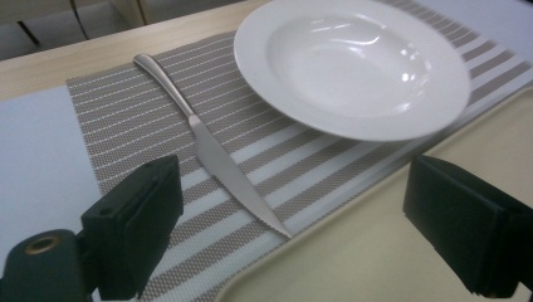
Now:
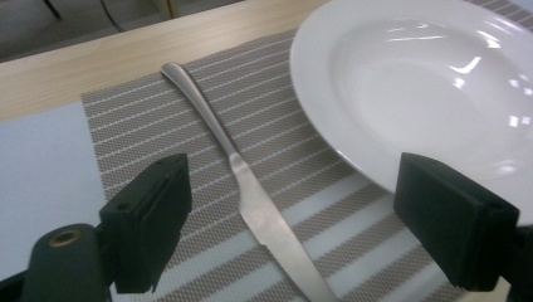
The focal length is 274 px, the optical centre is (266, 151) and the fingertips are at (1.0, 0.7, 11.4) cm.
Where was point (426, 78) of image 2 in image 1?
[342, 55]
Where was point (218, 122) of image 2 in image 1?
[181, 96]
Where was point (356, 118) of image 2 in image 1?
[290, 85]
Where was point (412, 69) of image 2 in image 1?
[331, 50]
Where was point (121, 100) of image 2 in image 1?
[100, 82]
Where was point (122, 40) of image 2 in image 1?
[101, 42]
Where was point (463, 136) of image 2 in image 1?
[371, 92]
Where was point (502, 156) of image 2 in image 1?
[400, 102]
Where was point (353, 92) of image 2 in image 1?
[288, 69]
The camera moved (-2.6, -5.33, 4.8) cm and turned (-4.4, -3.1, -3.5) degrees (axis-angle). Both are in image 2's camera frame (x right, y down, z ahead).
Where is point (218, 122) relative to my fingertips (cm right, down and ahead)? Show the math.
Match in image 1: (181, 96)
Lens distortion: small
With the camera's turn undone = (181, 96) rotated by (4.4, 3.1, 3.5) degrees = (200, 70)
Parallax in y = 70 − 122 = -52 px
Pixels from centre = 70 − 151 = -81 px
Depth = (focal length × move down − pixels from centre × move ahead) / parallax = (274 × (-5.33) − (-81) × 4.8) / (-52) = (-1460.42 − (-388.8)) / (-52) = -1071.62 / (-52) = 20.6 cm
Right of the camera = (x − centre x) × depth / focal length = (218 − 266) × 20.6 / 274 = -3.6 cm
Down from the camera = (y − centre y) × depth / focal length = (122 − 151) × 20.6 / 274 = -2.2 cm
From the fingertips = (right, down, depth) − fingertips = (-3.6, -2.2, 20.6) − (1.0, 0.7, 11.4) = (-4.6, -2.9, 9.2) cm
Would closing now pinch that exact spot? no
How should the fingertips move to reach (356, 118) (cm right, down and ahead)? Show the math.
Match in image 1: (290, 85)
Lens distortion: small
With the camera's turn undone = (290, 85) rotated by (4.4, 3.1, 3.5) degrees = (310, 64)
Parallax in y = 64 − 118 = -54 px
Pixels from centre = 64 − 151 = -87 px
Depth = (focal length × move down − pixels from centre × move ahead) / parallax = (274 × (-5.33) − (-87) × 4.8) / (-54) = (-1460.42 − (-417.6)) / (-54) = -1042.82 / (-54) = 19.3 cm
Right of the camera = (x − centre x) × depth / focal length = (356 − 266) × 19.3 / 274 = 6.3 cm
Down from the camera = (y − centre y) × depth / focal length = (118 − 151) × 19.3 / 274 = -2.3 cm
From the fingertips = (right, down, depth) − fingertips = (6.3, -2.3, 19.3) − (1.0, 0.7, 11.4) = (5.3, -3.0, 7.9) cm
Would closing now pinch that exact spot? no
